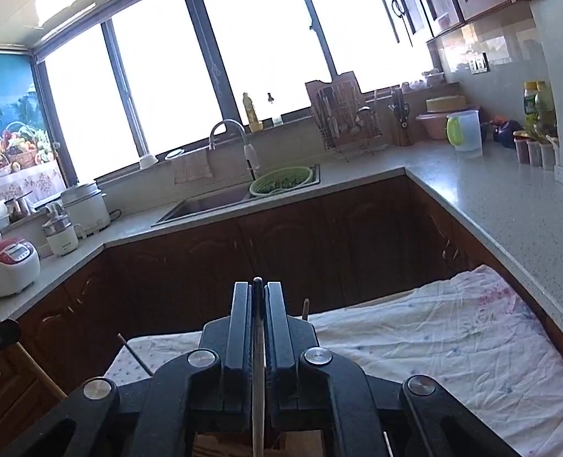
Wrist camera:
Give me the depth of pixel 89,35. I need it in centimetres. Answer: The camera is 182 centimetres from pixel 89,35.
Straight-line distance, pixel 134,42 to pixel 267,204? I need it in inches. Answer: 61 inches
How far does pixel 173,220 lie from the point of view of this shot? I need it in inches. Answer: Somewhere near 59 inches.
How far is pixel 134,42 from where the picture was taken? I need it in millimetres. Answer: About 1843 millimetres from the camera.
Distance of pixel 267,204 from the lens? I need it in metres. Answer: Depth: 1.35 metres.
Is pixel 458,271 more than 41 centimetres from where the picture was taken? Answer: Yes
